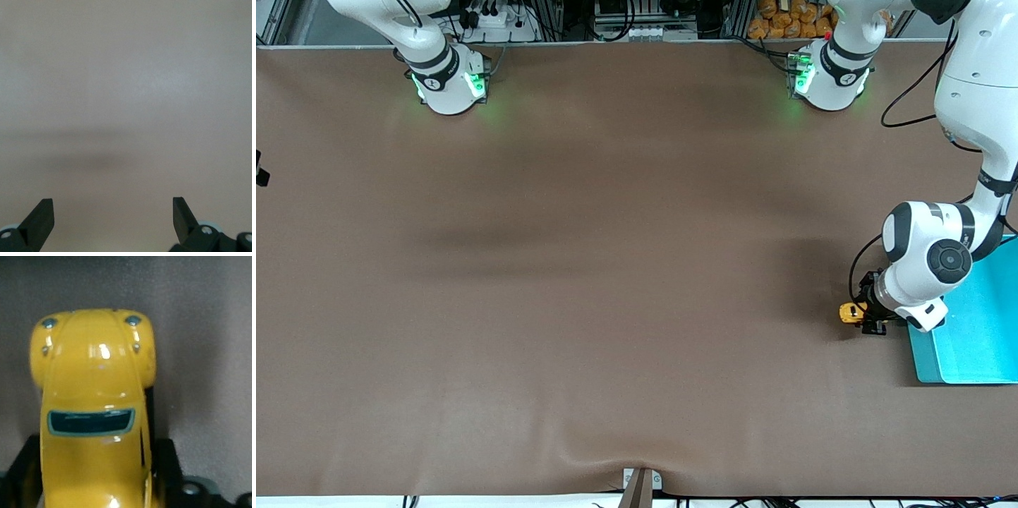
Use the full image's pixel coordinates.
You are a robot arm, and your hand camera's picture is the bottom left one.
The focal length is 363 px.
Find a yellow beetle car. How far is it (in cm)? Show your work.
Pixel: (94, 422)
Edges: (40, 433), (150, 430)
Span in the image = √((150 - 40)² + (433 - 430)²) = 110 px
Physical span ≈ 4.0 cm
Distance from the camera = focal length × physical span / span in the image = 363 × 4.0 / 110 = 13.2 cm
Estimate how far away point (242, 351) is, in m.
0.160
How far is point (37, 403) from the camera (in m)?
0.164
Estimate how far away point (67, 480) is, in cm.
12.7
